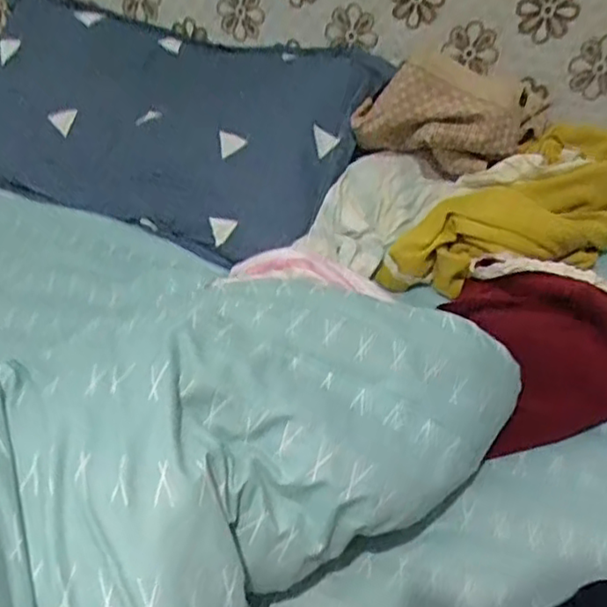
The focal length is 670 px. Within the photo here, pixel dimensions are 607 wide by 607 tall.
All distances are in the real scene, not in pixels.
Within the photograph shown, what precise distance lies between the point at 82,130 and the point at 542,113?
0.757m

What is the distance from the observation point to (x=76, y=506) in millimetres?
516

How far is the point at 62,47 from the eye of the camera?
1244mm

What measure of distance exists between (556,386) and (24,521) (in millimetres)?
597

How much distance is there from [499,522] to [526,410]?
0.143 metres

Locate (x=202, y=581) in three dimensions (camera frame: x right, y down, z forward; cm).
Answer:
(-7.6, 21.1, 50.3)

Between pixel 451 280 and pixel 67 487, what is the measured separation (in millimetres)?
616

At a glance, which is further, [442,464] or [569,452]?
[569,452]

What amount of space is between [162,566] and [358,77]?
86.7 cm

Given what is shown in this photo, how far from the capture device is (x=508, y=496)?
740mm

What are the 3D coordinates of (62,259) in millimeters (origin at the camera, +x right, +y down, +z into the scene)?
(-382, -70, 1080)

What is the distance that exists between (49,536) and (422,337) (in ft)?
1.264

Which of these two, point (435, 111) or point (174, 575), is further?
point (435, 111)

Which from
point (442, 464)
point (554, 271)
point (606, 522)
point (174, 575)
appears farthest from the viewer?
point (554, 271)

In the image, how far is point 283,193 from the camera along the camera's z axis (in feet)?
3.634

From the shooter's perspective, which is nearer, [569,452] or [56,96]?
[569,452]

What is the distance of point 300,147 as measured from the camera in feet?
3.652

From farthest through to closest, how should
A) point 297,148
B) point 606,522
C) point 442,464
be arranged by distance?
point 297,148
point 606,522
point 442,464

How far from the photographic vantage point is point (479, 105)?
97.8cm

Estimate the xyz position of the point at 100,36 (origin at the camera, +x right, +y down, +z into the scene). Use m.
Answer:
(-0.362, -0.476, 1.238)

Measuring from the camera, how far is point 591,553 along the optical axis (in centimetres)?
69.3

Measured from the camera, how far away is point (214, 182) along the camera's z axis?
3.513ft

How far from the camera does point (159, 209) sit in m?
1.106
